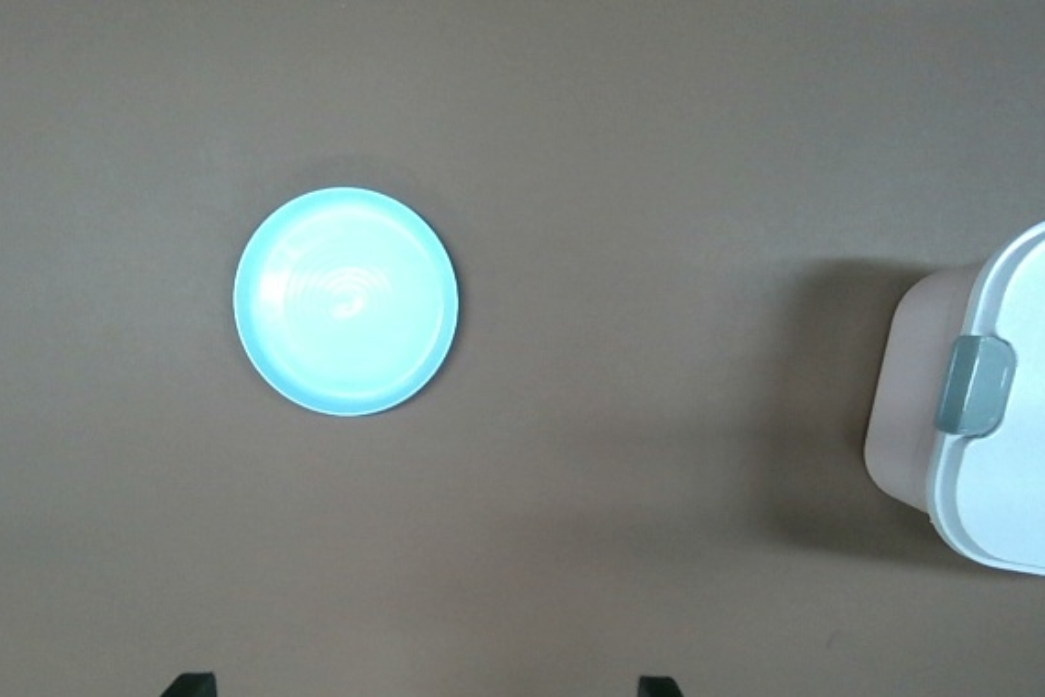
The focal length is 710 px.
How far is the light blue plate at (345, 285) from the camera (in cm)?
57.9
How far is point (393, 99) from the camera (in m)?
0.579
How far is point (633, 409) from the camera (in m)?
0.618
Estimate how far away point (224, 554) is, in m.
0.635
